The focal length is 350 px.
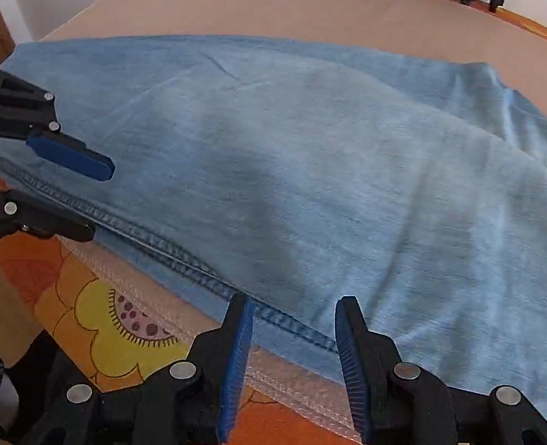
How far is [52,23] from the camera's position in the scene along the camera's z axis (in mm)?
1019

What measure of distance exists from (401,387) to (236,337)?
47mm

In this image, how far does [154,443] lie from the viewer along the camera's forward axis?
5.5cm

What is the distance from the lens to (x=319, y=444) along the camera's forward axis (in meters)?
0.130

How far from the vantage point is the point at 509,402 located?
0.196 feet

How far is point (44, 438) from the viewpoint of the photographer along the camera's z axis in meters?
0.052

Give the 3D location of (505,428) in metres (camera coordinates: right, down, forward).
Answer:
(0.050, 0.046, 0.053)

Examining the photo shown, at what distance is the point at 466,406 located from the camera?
0.214 feet

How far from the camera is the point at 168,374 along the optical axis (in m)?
0.076

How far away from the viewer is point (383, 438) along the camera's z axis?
0.063 m

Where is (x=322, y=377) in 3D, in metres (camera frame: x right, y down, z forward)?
(0.022, 0.069, 0.142)

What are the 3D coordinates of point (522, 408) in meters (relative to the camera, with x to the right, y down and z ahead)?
(0.058, 0.044, 0.056)

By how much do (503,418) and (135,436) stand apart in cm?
8.0

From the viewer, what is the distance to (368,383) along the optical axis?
75 millimetres
